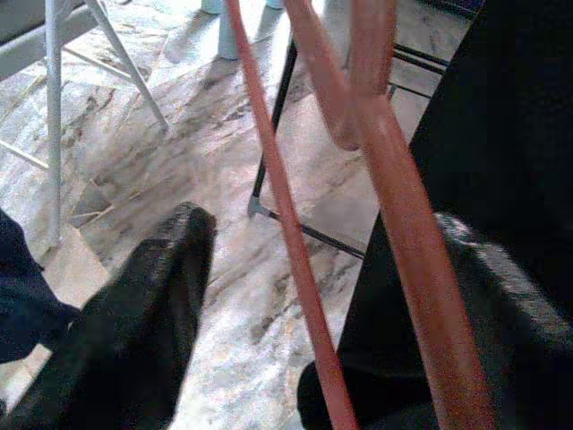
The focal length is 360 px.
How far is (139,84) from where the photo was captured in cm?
82.1

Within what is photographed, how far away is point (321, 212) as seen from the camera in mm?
914

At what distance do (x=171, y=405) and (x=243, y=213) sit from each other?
2.702 feet

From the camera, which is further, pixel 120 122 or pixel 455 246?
pixel 120 122

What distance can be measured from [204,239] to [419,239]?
0.046m

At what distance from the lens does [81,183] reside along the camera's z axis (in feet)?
2.892

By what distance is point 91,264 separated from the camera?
78.6cm

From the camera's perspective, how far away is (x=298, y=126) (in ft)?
3.462

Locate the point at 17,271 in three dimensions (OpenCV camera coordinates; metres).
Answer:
(-0.257, 0.057, 0.350)

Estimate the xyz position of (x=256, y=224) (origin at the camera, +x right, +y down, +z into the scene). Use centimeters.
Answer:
(-7.1, 2.9, 87.5)

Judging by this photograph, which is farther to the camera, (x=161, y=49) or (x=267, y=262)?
(x=161, y=49)

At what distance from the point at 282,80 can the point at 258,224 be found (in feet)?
1.134

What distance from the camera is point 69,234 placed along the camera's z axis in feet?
2.671

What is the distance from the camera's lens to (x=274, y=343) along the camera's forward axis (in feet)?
2.429

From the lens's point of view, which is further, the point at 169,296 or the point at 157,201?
the point at 157,201

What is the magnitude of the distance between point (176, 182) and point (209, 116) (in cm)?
24.2

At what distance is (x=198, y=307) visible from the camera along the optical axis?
8.0 centimetres

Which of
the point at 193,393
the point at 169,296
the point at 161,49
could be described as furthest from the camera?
the point at 161,49

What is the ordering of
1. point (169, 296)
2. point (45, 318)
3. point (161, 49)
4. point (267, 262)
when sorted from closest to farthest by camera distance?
point (169, 296) → point (45, 318) → point (267, 262) → point (161, 49)

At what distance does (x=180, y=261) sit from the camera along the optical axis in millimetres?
70

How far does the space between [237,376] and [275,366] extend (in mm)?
74

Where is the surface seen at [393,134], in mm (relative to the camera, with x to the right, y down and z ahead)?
(21, -15, 71)

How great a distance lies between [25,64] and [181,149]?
42.6 cm
